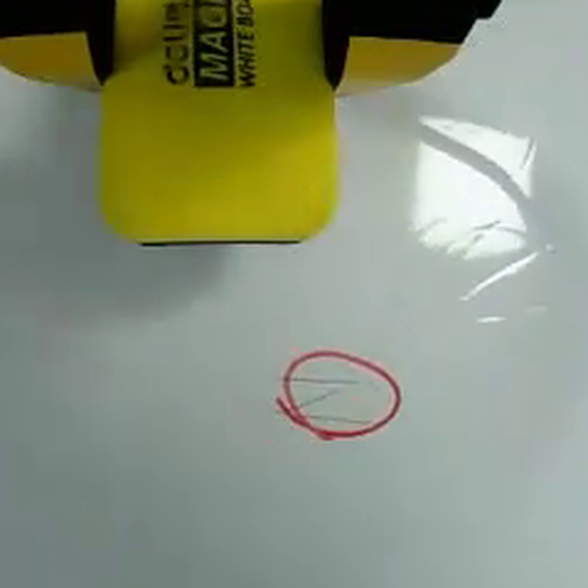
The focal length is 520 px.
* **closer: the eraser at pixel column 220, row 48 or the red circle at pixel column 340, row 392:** The eraser.
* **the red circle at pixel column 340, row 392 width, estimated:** 29 millimetres.
